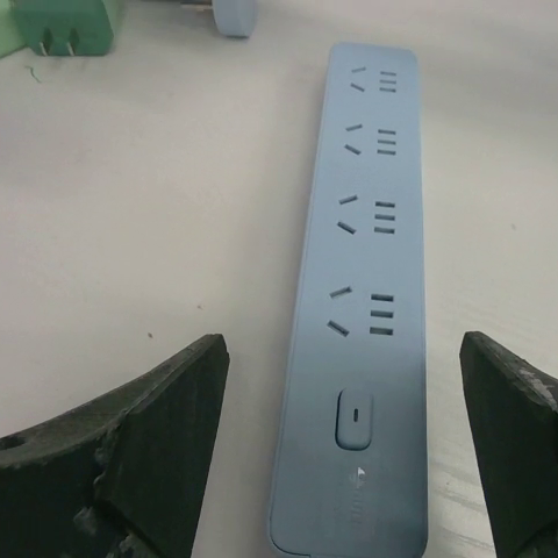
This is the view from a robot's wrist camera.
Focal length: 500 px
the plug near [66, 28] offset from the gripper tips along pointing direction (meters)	0.18
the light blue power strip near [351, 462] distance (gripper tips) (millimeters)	33
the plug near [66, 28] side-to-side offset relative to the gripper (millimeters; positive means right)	-142
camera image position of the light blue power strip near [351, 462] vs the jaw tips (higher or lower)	lower
